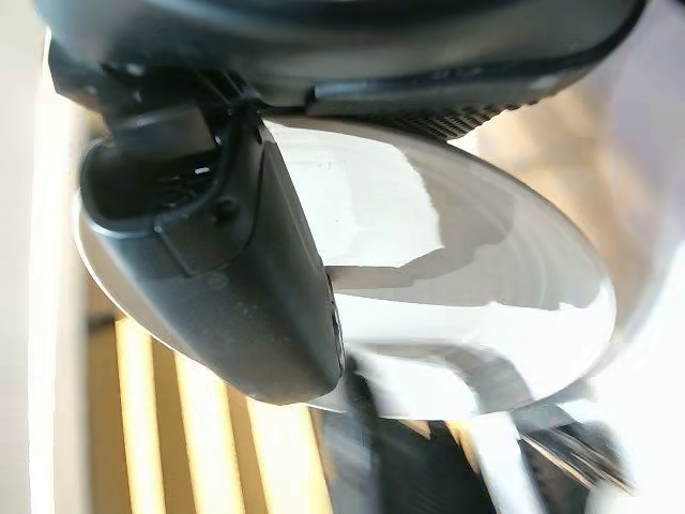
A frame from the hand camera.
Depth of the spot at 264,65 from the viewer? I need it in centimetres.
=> 4.7
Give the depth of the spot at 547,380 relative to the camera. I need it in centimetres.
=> 15.9
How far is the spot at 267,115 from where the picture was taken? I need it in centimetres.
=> 6.0
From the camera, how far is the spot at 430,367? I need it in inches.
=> 7.7
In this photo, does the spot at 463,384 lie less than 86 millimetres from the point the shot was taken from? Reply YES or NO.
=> NO
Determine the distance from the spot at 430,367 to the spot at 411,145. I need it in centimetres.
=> 15.9
